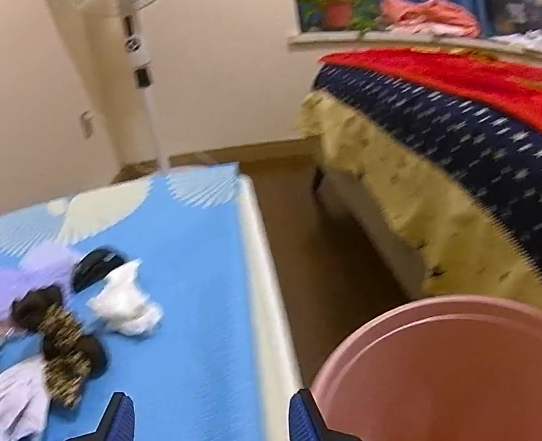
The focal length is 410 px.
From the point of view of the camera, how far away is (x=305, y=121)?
1170mm

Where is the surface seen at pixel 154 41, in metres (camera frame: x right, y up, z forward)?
(-0.403, 0.690, 1.395)

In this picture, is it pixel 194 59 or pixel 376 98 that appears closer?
pixel 376 98

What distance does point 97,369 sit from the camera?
0.852ft

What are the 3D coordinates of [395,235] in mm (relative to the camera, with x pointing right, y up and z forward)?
(207, -18, 662)

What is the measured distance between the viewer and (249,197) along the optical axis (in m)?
0.531

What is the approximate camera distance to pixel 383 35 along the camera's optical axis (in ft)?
4.951

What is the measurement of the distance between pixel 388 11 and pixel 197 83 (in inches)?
39.68

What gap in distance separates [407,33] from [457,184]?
4.518 feet

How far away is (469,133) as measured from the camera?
41.1 cm

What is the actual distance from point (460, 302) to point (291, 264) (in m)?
0.742

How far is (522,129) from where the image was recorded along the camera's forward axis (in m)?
0.344

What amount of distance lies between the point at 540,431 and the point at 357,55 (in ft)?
2.873

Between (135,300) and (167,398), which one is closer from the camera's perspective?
(167,398)

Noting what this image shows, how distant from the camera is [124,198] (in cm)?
56.0

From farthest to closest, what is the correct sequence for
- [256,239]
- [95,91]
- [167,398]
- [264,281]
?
[95,91]
[256,239]
[264,281]
[167,398]

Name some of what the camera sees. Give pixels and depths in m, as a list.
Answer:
- pink bin [478, 439]: 0.321 m
- white tissue [125, 299]: 0.315 m

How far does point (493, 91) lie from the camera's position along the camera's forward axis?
1.494 ft
